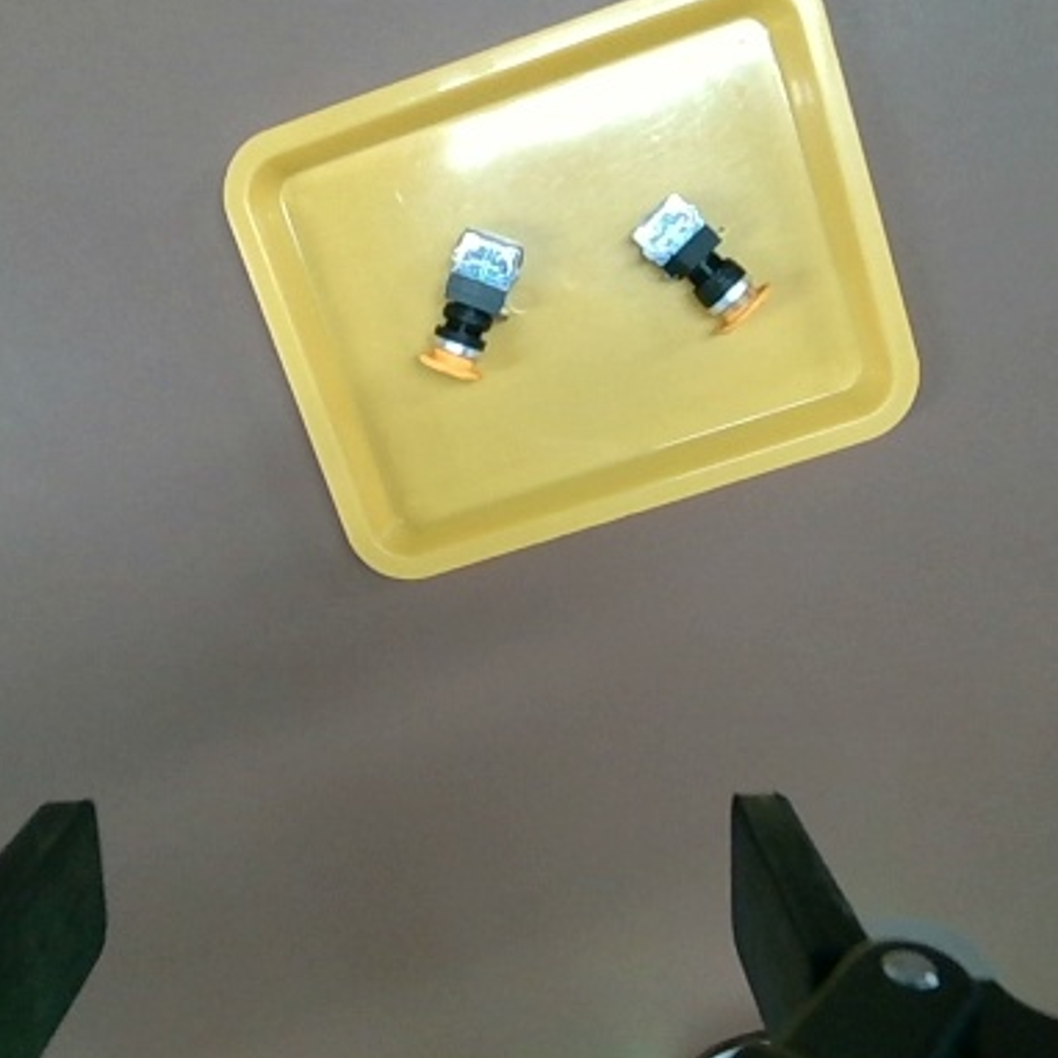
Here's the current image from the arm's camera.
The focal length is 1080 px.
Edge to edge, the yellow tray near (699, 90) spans 13 inches.
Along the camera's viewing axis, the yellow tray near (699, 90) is 23 inches out.
